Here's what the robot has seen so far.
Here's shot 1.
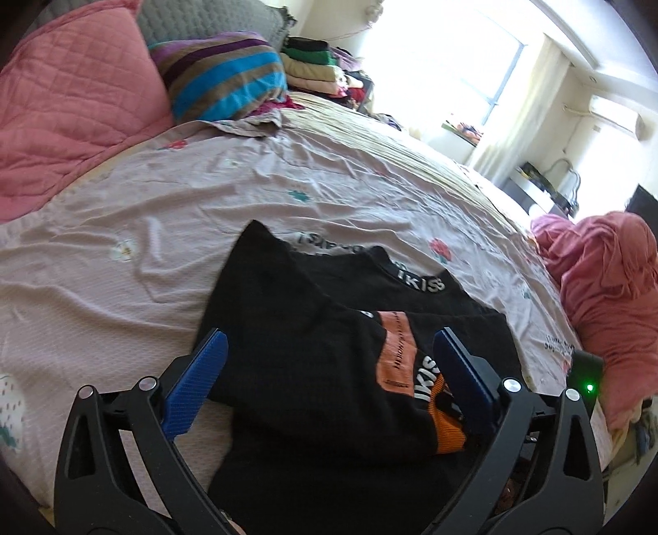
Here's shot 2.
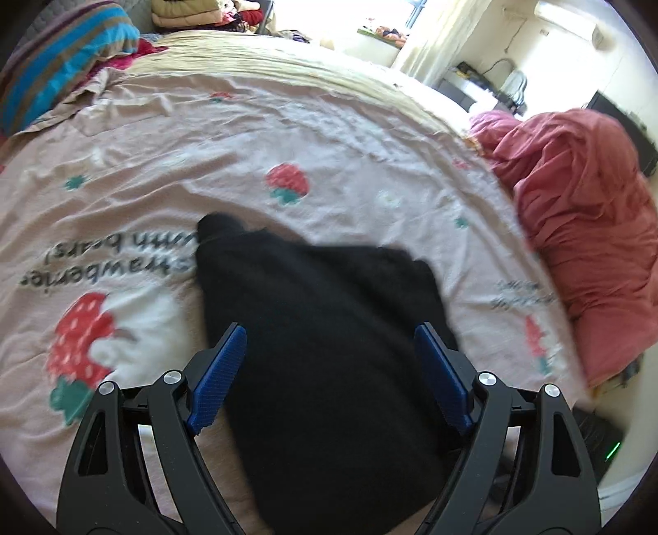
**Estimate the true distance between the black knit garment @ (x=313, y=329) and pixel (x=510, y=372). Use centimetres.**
My estimate is 28.3 cm.

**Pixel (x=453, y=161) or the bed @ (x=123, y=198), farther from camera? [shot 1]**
It's pixel (x=453, y=161).

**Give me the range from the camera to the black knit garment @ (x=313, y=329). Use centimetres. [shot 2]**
15.7 cm.

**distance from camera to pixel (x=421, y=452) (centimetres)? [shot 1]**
Somewhere near 15.1 cm.

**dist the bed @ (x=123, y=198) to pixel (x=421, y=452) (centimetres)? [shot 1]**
roughly 43.6 cm

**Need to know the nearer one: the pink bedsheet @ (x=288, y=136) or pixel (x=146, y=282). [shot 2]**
Pixel (x=146, y=282), it seems.

